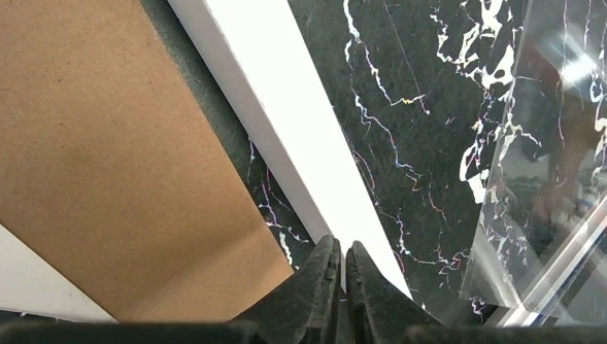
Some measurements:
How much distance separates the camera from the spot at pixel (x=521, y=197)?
About 296mm

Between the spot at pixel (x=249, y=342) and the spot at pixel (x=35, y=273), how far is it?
About 109mm

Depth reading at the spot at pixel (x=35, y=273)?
About 124mm

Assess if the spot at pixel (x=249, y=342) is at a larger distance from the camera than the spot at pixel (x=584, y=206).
No

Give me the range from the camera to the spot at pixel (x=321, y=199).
About 145mm

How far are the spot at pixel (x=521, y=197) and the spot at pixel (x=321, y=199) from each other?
About 210mm

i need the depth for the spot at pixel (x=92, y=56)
About 114mm

